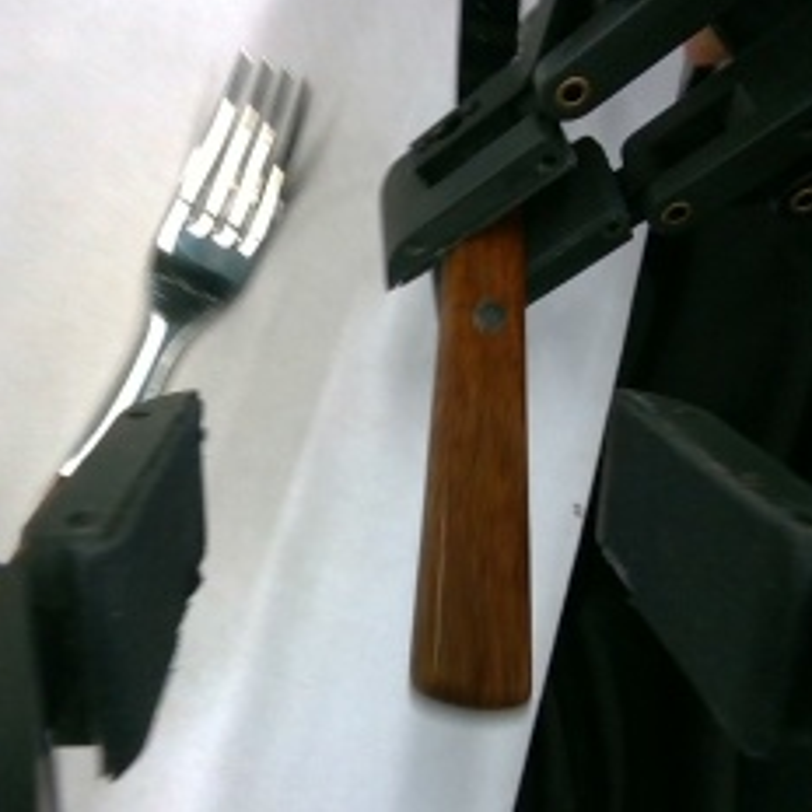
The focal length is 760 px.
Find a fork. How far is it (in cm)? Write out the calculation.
Pixel: (225, 208)
Endpoints: (151, 262), (230, 299)
Apparent size = sqrt((230 - 151)^2 + (299 - 262)^2) = 87 px
Actual size: about 2.1 cm
Distance from the camera = focal length * actual size / apparent size = 760 * 2.1 / 87 = 18.3 cm
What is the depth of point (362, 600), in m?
0.175
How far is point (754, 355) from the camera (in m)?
0.246
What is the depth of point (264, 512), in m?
0.176
